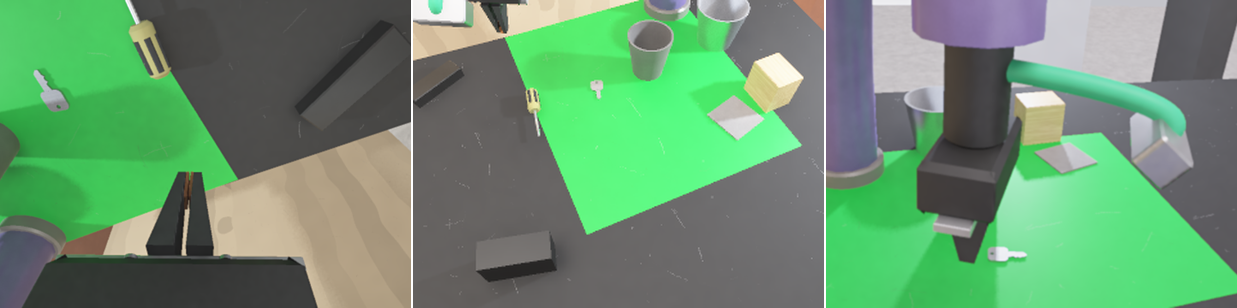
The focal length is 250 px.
[request] Relative to the camera, is the screwdriver at (148,45) nearer than the spot at (259,131)? (yes/no)
[reply] Yes.
[request] How far is the block at (355,74) from where the picture was taken?
[reply] 19.8 cm.
[request] Is the key at (51,94) farther from the camera than the spot at (136,164), or is it the other way around?
[reply] The spot at (136,164).
[request] Estimate the camera's range to the spot at (123,231).
[reply] 83.9 cm.
[request] Which is farther out, the spot at (235,219) or the spot at (216,49)?
[reply] The spot at (235,219).
